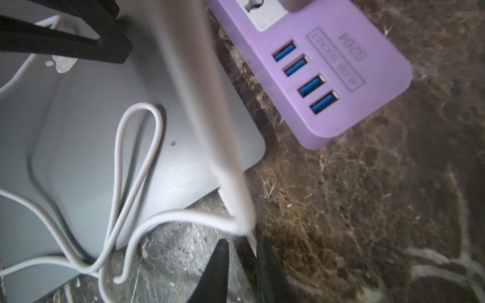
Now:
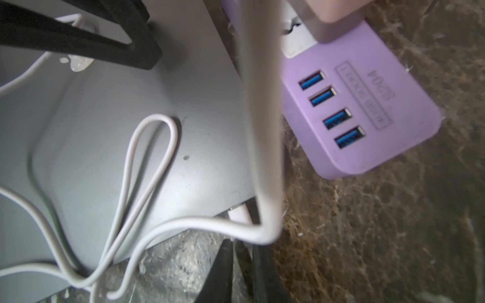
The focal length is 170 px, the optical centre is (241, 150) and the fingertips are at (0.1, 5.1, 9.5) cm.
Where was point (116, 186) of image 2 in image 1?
[110, 177]
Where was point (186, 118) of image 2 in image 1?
[170, 105]
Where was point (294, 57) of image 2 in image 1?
[266, 30]
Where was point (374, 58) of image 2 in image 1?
[345, 21]
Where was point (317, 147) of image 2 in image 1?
[295, 116]
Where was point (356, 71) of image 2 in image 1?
[327, 35]
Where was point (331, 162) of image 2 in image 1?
[307, 129]
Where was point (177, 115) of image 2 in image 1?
[161, 102]
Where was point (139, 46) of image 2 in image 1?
[107, 40]
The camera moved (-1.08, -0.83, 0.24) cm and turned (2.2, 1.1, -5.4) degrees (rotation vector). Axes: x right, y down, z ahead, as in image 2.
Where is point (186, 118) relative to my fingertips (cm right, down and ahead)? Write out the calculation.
In image 1: (170, 105)
Lens distortion: small
Without the rotation = (170, 105) rotated by (-2.2, -1.1, 5.4) degrees = (171, 105)
Disparity in x = 171 - 186 = -15 px
Pixels from centre = 171 - 241 = -70 px
Depth = (focal length * move right - pixels from centre * move ahead) / disparity = (170 * (-1.08) - (-70) * 0.24) / (-15) = (-183.6 - (-16.8)) / (-15) = -166.8 / (-15) = 11.1 cm
Right of the camera = (x - centre x) * depth / focal length = (186 - 241) * 11.1 / 170 = -3.6 cm
Down from the camera = (y - centre y) * depth / focal length = (118 - 150) * 11.1 / 170 = -2.1 cm
Offset = (right, down, depth) - fingertips = (-3.6, -2.1, 11.1) - (0.1, 5.1, 9.5) = (-3.7, -7.2, 1.6) cm
Between the fingers? no
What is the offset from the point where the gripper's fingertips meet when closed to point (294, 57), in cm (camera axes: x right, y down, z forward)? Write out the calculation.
In image 1: (266, 30)
Lens distortion: small
Without the rotation = (266, 30) rotated by (-2.2, -1.1, 5.4) degrees = (273, 42)
Disparity in x = 273 - 294 = -21 px
Pixels from centre = 273 - 241 = 32 px
Depth = (focal length * move right - pixels from centre * move ahead) / disparity = (170 * (-1.08) - 32 * 0.24) / (-21) = (-183.6 - 7.68) / (-21) = -191.28 / (-21) = 9.1 cm
Right of the camera ~ 2.9 cm
Down from the camera ~ -4.6 cm
Offset = (right, down, depth) - fingertips = (2.9, -4.6, 9.1) - (0.1, 5.1, 9.5) = (2.8, -9.7, -0.4) cm
Between the fingers? no
